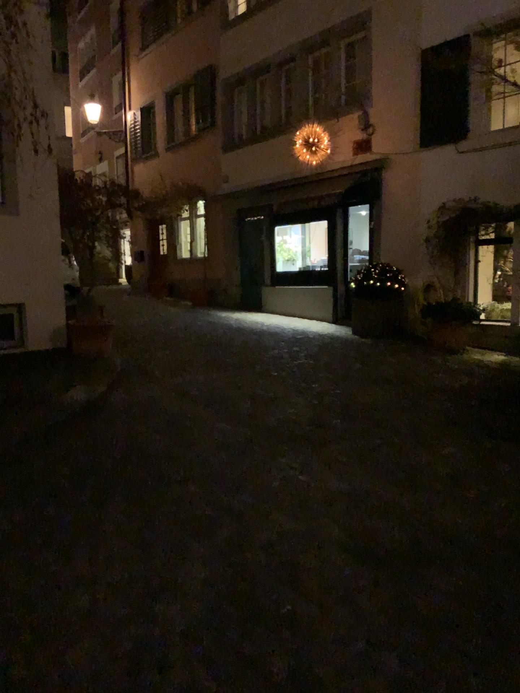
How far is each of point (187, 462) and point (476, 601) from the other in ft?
6.58

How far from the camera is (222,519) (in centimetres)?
294

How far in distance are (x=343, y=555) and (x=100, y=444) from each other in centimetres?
214

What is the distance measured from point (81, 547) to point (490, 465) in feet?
8.32

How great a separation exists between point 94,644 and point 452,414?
3.59 metres

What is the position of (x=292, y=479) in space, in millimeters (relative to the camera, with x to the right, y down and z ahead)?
(203, 848, 3480)

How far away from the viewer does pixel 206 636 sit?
202 cm

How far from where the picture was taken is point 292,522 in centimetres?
291

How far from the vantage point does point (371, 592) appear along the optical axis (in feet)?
7.54

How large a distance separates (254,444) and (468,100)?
3.14m

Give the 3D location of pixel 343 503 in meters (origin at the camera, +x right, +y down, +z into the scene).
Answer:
(0.46, 0.90, 3.14)

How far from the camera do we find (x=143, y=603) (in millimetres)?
2223

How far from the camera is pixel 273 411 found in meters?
4.94

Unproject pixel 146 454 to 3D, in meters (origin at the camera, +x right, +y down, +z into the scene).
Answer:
(-0.76, 0.78, 3.89)

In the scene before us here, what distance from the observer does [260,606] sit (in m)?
2.21

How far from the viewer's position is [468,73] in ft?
14.2

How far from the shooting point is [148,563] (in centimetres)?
253
